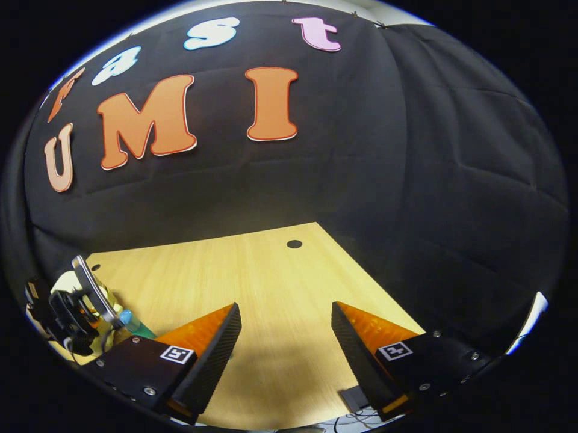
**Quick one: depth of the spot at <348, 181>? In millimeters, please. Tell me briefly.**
In camera coordinates, the spot at <348, 181> has a depth of 755 mm.

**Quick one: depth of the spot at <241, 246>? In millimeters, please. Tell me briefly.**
In camera coordinates, the spot at <241, 246> has a depth of 644 mm.

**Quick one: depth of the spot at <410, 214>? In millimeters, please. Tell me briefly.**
In camera coordinates, the spot at <410, 214> has a depth of 655 mm.

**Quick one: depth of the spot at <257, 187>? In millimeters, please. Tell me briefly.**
In camera coordinates, the spot at <257, 187> has a depth of 658 mm.

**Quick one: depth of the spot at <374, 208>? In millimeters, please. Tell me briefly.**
In camera coordinates, the spot at <374, 208> has a depth of 761 mm.

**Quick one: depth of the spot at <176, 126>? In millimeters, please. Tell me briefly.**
In camera coordinates, the spot at <176, 126> has a depth of 461 mm.

